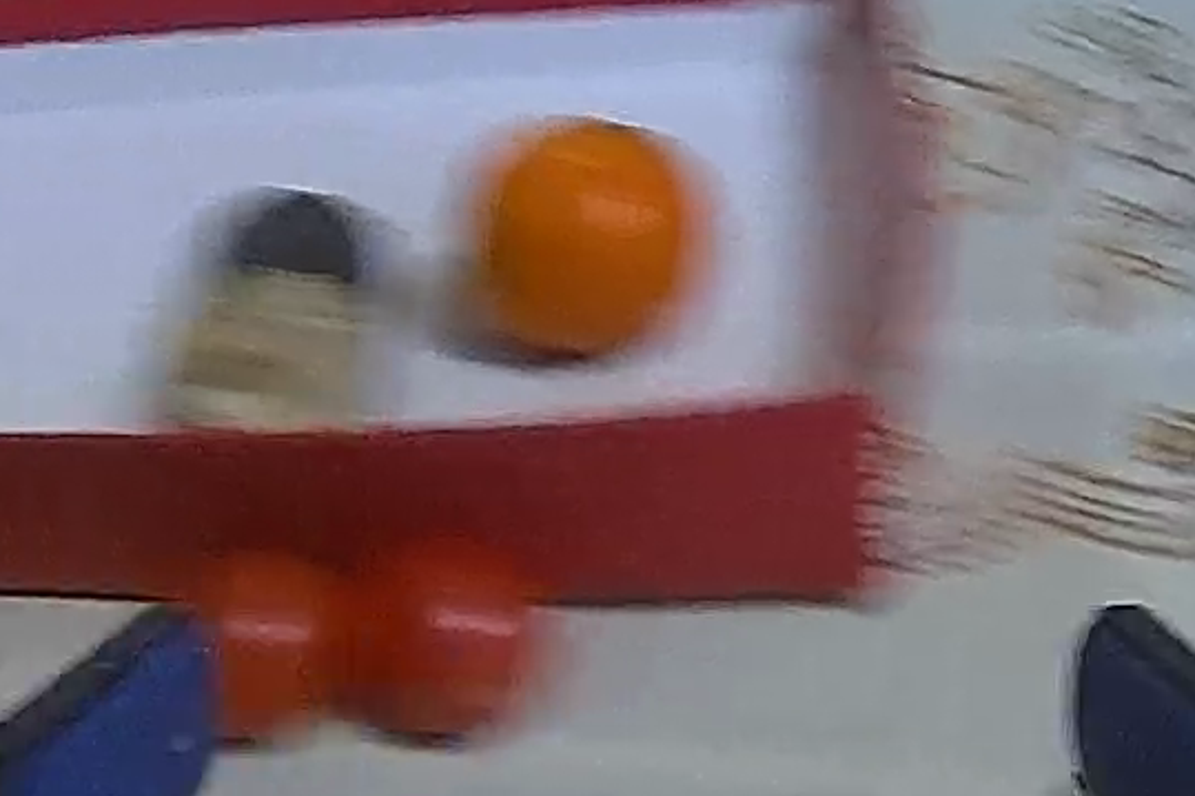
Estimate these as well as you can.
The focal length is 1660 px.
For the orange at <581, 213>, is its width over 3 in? no
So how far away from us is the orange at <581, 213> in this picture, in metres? around 0.270 m
